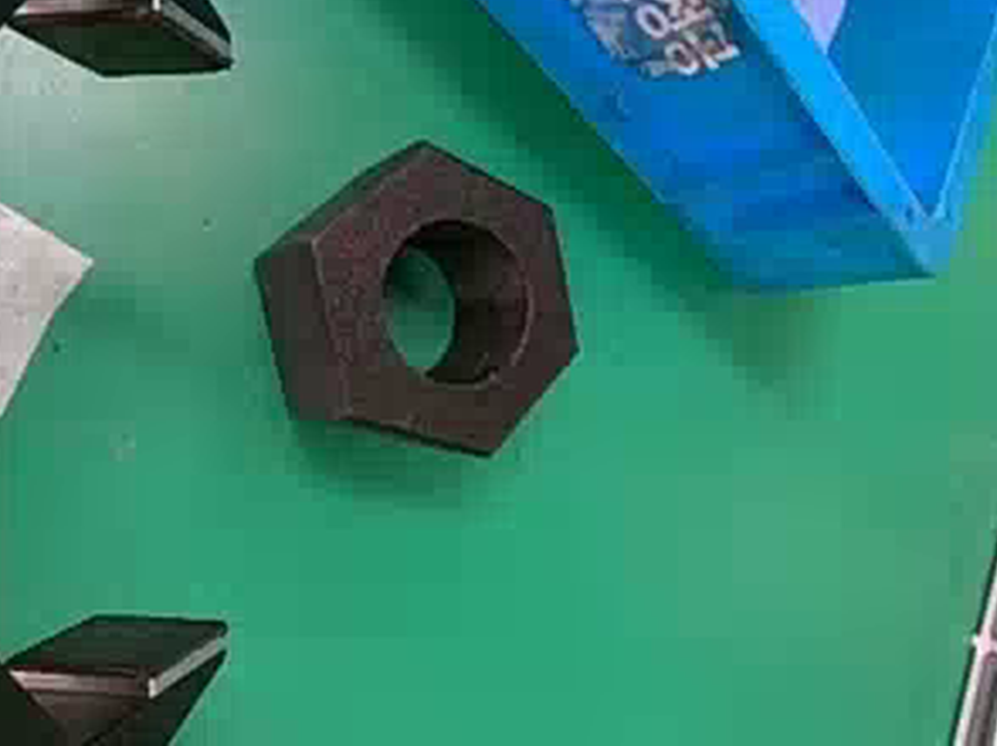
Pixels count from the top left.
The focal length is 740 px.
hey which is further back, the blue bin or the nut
blue bin
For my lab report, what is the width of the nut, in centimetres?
9.3
